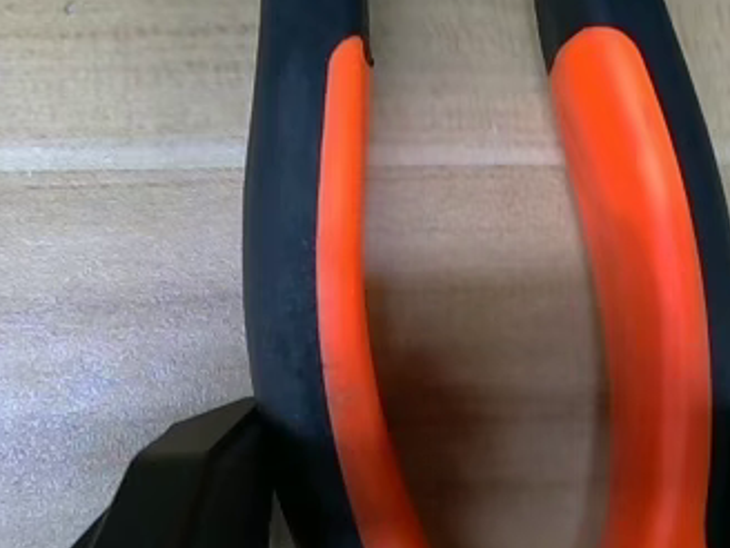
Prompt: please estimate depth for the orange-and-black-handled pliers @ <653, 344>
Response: About 9.5 centimetres.

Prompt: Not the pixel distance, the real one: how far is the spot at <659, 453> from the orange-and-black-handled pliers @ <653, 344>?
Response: About 1.2 centimetres.

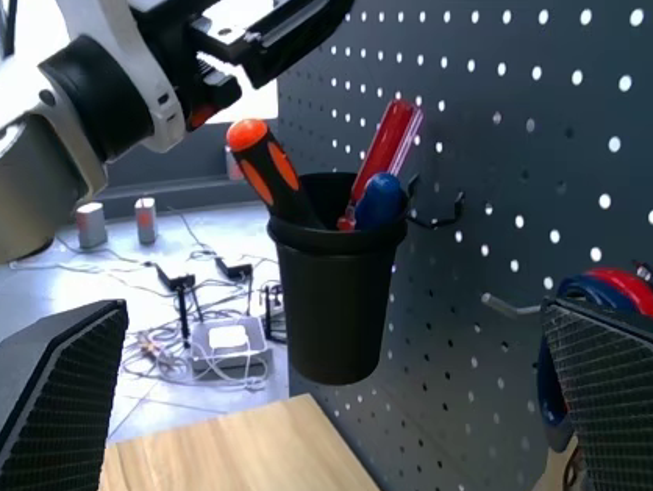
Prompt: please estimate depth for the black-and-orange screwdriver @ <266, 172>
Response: About 30.9 centimetres.

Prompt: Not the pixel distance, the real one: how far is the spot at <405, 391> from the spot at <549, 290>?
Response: About 18.3 centimetres.

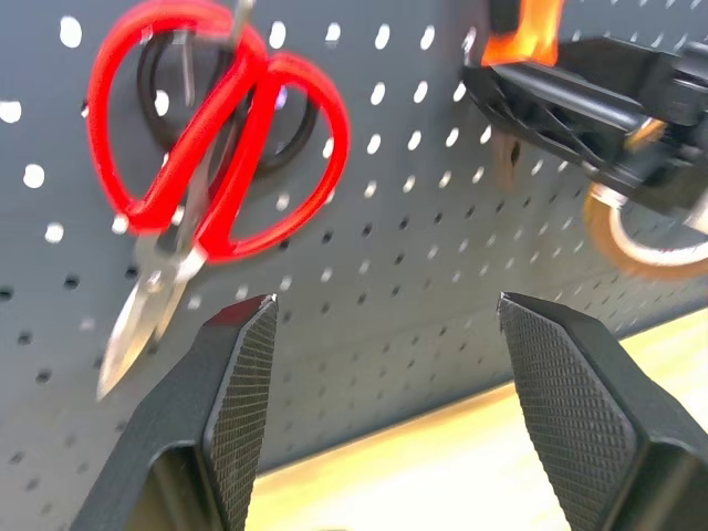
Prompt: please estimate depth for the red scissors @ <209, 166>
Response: About 15.2 centimetres.

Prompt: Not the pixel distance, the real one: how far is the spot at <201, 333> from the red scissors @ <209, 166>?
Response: About 8.9 centimetres.

